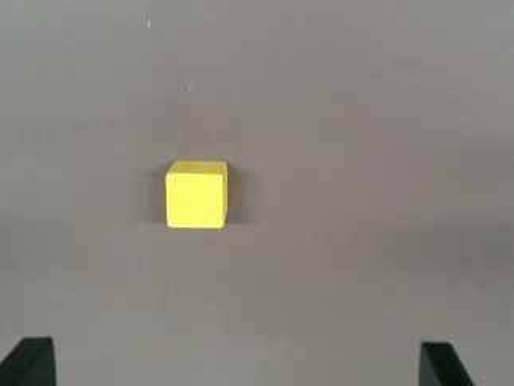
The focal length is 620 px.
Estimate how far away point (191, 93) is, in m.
0.571
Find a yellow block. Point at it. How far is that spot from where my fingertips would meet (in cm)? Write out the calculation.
Where the fingertips would meet: pixel (243, 357), depth ≈ 16.4 cm
Yellow block: pixel (196, 193), depth ≈ 53.6 cm
Ahead = object depth − fingertip depth = 53.6 − 16.4 = 37.2 cm
Right of the fingertips ≈ -6.5 cm
Down from the fingertips ≈ -0.7 cm
Total distance = √(ahead² + right² + down²) = √(37.2² + (-6.5)² + (-0.7)²) = 37.8 cm
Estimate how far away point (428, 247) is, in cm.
60.3
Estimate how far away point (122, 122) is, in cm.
57.5
